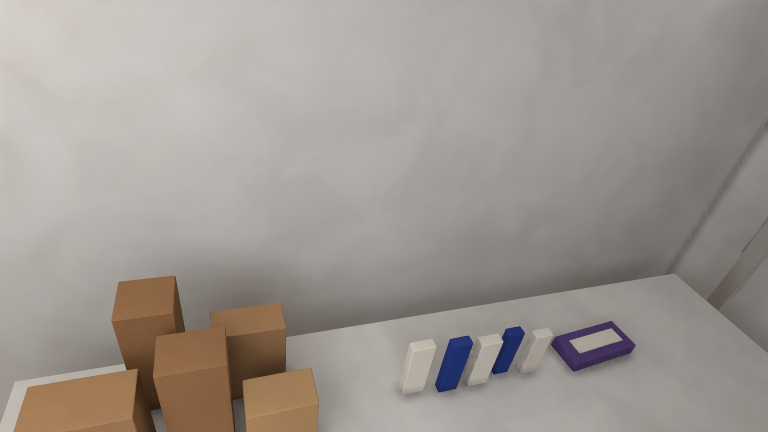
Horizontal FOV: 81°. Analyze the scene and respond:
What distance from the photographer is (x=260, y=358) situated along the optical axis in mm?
1324

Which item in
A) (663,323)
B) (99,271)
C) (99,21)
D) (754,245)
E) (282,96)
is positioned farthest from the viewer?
(754,245)

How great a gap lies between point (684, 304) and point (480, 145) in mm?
1232

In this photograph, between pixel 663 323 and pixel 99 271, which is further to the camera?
pixel 663 323

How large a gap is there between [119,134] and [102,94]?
123 mm

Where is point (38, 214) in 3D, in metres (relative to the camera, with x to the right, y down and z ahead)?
(-1.058, -0.005, 1.389)

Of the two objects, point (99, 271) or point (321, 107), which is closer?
point (321, 107)

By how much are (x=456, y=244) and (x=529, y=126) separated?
0.607 m

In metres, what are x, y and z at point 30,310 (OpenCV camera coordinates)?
(-1.228, 0.328, 1.576)

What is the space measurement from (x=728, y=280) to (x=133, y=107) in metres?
2.623

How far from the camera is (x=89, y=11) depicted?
3.710 ft

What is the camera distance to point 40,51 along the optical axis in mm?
1148

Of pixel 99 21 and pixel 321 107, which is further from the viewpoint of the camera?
pixel 321 107

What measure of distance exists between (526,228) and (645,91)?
75.6 centimetres

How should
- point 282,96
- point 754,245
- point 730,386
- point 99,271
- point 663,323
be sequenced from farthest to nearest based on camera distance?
point 754,245 > point 663,323 > point 730,386 > point 99,271 > point 282,96

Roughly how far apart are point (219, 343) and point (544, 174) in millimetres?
1487

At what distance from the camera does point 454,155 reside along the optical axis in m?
1.760

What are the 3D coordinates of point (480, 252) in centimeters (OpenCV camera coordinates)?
(45.8, 17.3, 215.3)

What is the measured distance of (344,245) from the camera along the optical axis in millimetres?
1856

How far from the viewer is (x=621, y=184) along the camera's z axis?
2.185 m

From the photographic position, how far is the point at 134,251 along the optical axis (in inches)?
61.73

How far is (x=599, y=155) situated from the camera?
201.7cm

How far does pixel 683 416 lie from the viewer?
5.153 feet
